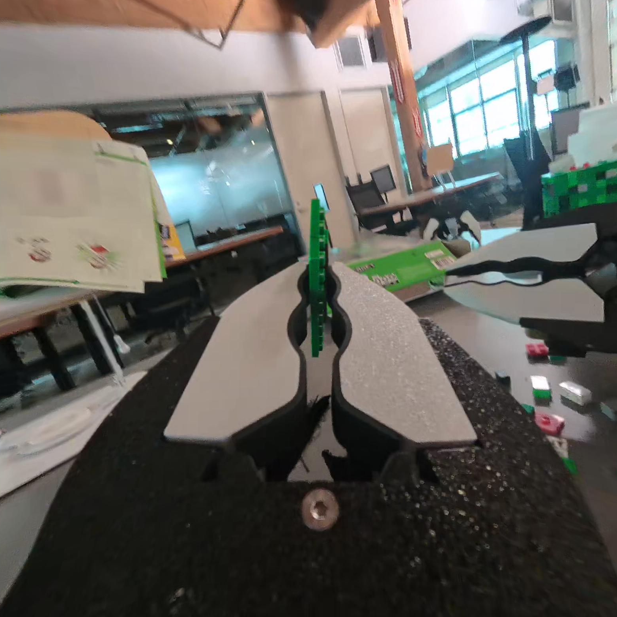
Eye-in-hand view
Which lies at a shorter distance from the camera: the spot at pixel (354, 54) or the spot at pixel (10, 65)?
(A) the spot at pixel (10, 65)
(B) the spot at pixel (354, 54)
(A) the spot at pixel (10, 65)

In the actual world, the spot at pixel (477, 431) is how far from the spot at pixel (536, 98)?
(A) 1983 cm
(B) 1109 cm
(C) 621 cm
(C) 621 cm

Work out whether the spot at pixel (373, 86) or the spot at pixel (477, 431) is the more distant one.
(A) the spot at pixel (373, 86)
(B) the spot at pixel (477, 431)
(A) the spot at pixel (373, 86)

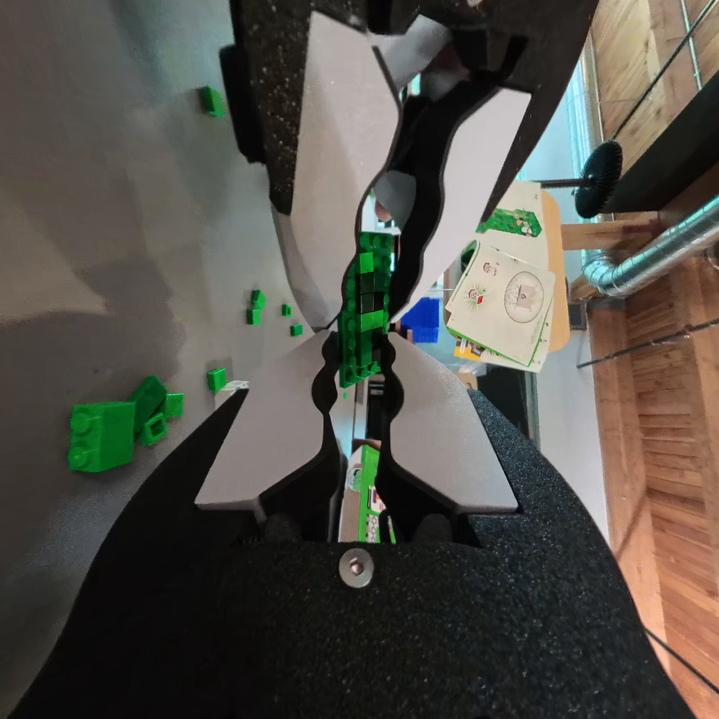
Which lies at a shorter distance from the camera: the spot at pixel (194, 33) or the spot at pixel (573, 543)?
(A) the spot at pixel (573, 543)
(B) the spot at pixel (194, 33)
(A) the spot at pixel (573, 543)

In the actual world, the spot at pixel (401, 145) is how far from the spot at pixel (0, 359)?
(A) 20 cm
(B) 8 cm
(C) 5 cm
(D) 12 cm
(D) 12 cm

Work out whether the spot at pixel (0, 359) or the spot at pixel (621, 453) is the more distant one.
(A) the spot at pixel (0, 359)
(B) the spot at pixel (621, 453)
(B) the spot at pixel (621, 453)

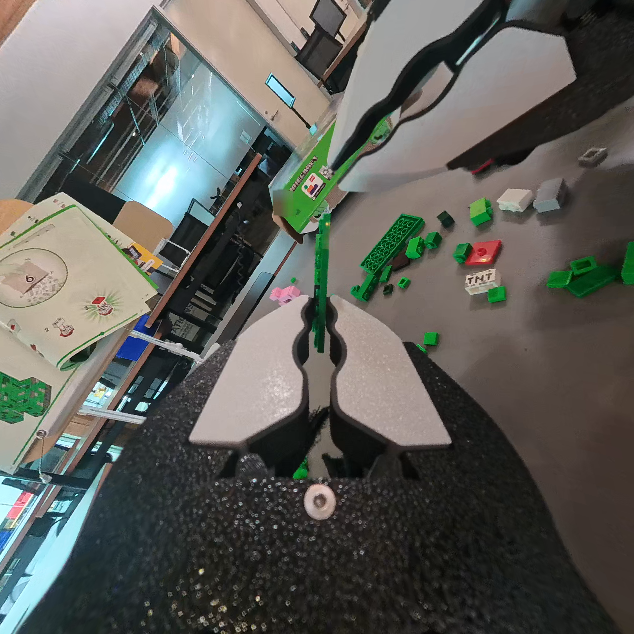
Which lies at a shorter distance from the camera: the spot at pixel (563, 15) or the spot at pixel (112, 262)?
(A) the spot at pixel (112, 262)
(B) the spot at pixel (563, 15)
(B) the spot at pixel (563, 15)

In the actual world, the spot at pixel (358, 71) is how far from the spot at pixel (111, 93)?
(A) 430 cm
(B) 260 cm
(C) 95 cm
(D) 157 cm
(A) 430 cm

Work out whether the spot at pixel (561, 145) or the spot at pixel (111, 93) is the more distant one.
(A) the spot at pixel (111, 93)
(B) the spot at pixel (561, 145)
(A) the spot at pixel (111, 93)

